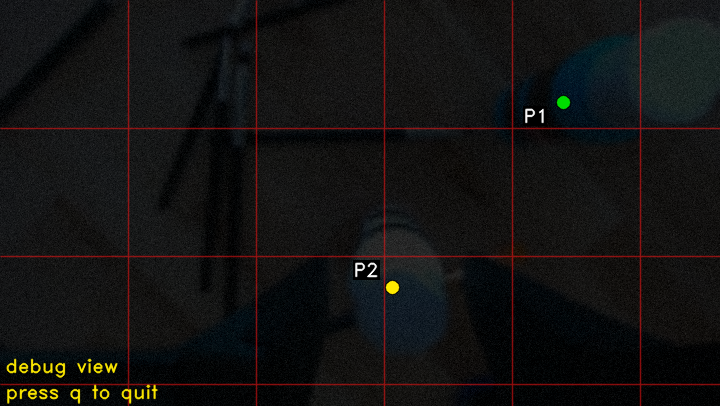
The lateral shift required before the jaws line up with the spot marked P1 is 2 inches to the right.
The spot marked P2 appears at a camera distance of 4 inches.
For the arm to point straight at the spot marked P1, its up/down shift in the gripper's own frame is 2 inches up.
